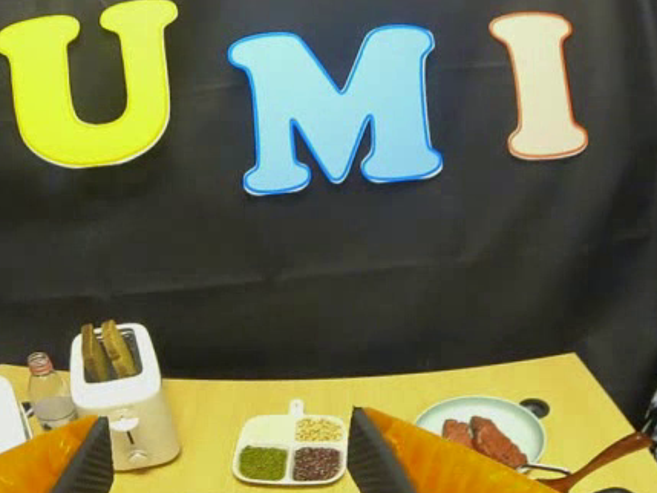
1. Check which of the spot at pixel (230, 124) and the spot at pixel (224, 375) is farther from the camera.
the spot at pixel (224, 375)
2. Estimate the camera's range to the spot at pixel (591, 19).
~791 millimetres
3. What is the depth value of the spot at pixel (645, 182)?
~858 millimetres
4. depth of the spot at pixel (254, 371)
~932 millimetres
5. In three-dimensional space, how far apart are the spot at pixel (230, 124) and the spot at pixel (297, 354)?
~500 millimetres
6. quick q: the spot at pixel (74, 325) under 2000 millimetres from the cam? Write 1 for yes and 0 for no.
1
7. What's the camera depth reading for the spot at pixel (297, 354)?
~932 millimetres
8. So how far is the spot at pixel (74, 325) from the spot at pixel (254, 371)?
~365 millimetres
